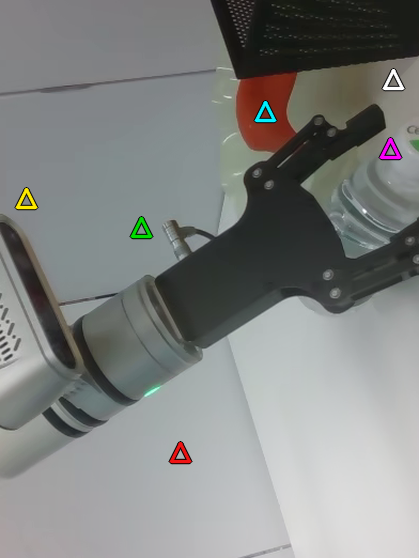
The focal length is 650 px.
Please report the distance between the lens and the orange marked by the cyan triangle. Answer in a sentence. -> The orange marked by the cyan triangle is at a depth of 470 millimeters.
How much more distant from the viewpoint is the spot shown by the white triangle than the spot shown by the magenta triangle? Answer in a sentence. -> The extra depth of the spot shown by the white triangle over the spot shown by the magenta triangle is 69 millimeters.
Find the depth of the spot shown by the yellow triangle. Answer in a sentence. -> Relative to the camera, the spot shown by the yellow triangle sits at a depth of 757 millimeters.
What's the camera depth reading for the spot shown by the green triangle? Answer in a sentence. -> The spot shown by the green triangle appears at a camera distance of 865 millimeters.
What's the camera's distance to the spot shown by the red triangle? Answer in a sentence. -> The camera's distance to the spot shown by the red triangle comes out to 892 millimeters.
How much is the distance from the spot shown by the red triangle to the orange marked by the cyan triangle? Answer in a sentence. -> The orange marked by the cyan triangle lies at a distance from the spot shown by the red triangle of about 561 millimeters.
